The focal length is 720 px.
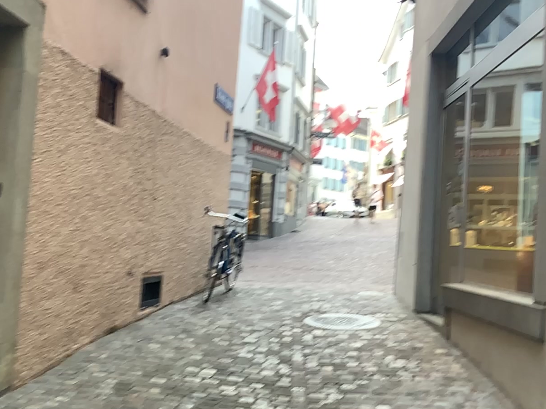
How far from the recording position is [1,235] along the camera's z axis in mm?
4074

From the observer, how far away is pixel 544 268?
13.0 ft

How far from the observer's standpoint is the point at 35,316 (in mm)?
4461

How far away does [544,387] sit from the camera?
3817mm

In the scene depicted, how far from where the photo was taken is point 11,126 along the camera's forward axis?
4.18 m

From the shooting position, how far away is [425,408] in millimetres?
4282
